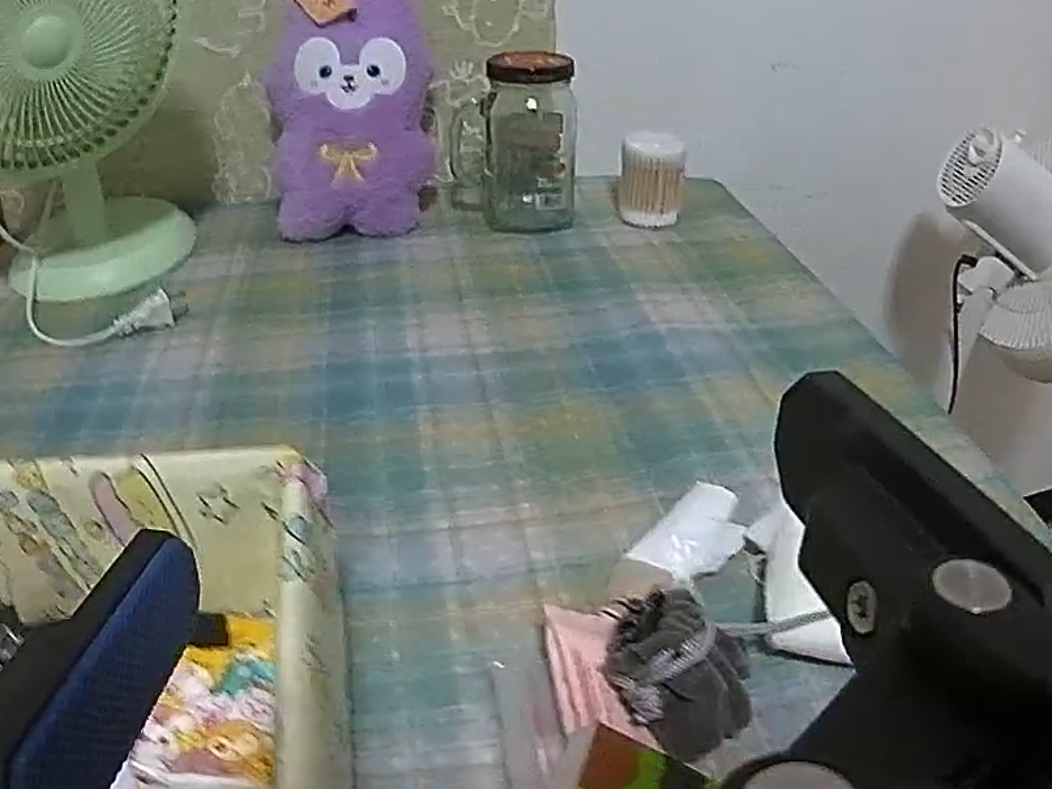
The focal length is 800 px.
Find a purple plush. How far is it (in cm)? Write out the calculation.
Position in the image: (355, 118)
Opposite edges: (272, 111), (426, 104)
Span in pixels = √((426 − 272)² + (111 − 104)²) = 154 px
Physical span ≈ 12.9 cm
Distance = focal length × physical span / span in pixels = 800 × 12.9 / 154 = 67.0 cm
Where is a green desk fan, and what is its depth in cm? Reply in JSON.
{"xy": [35, 52], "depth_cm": 43.4}
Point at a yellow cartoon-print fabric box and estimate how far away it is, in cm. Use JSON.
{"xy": [296, 575], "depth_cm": 22.1}
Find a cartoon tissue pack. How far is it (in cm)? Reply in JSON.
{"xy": [218, 692], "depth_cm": 24.8}
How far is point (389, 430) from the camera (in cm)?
43.8
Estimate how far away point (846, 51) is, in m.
0.764
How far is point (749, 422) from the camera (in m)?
0.445
